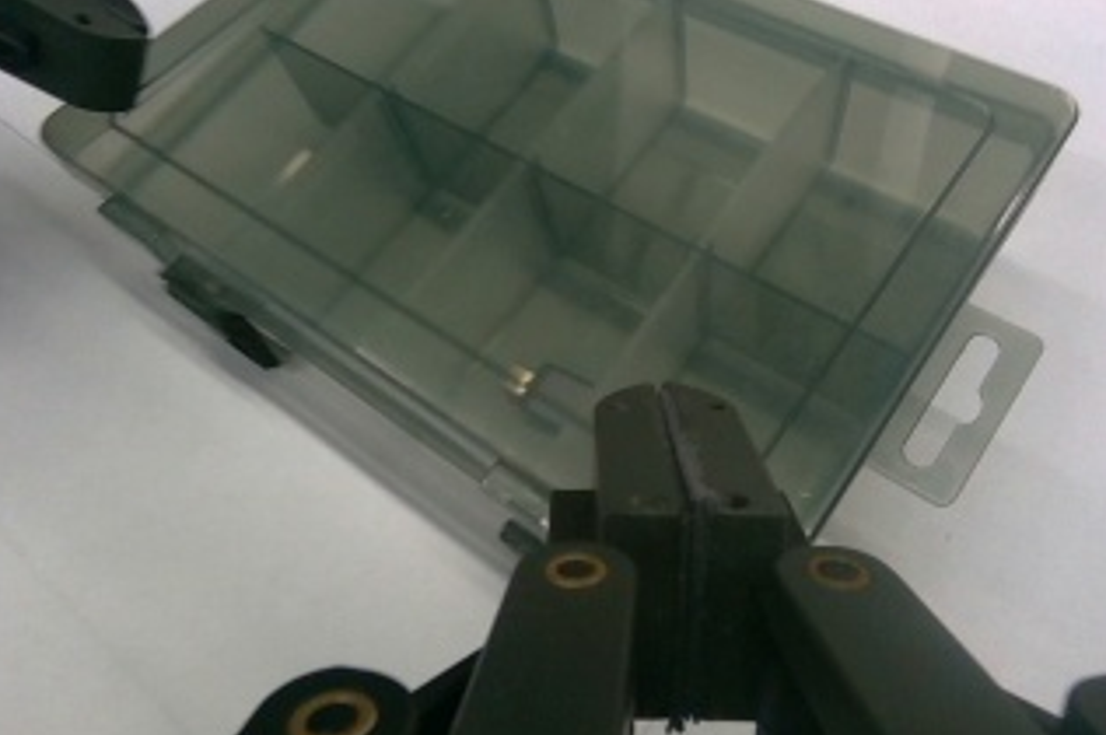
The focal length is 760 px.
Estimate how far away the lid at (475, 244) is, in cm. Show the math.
Actual size: about 19.9 cm
Opposite edges: (129, 227), (979, 269)
Size in the image = sqrt((979 - 129)^2 + (269 - 227)^2) = 851 px
Depth = focal length * actual size / size in the image = 760 * 19.9 / 851 = 17.8 cm
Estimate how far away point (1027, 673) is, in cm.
16.0
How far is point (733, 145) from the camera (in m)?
0.222
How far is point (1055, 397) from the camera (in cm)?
18.1
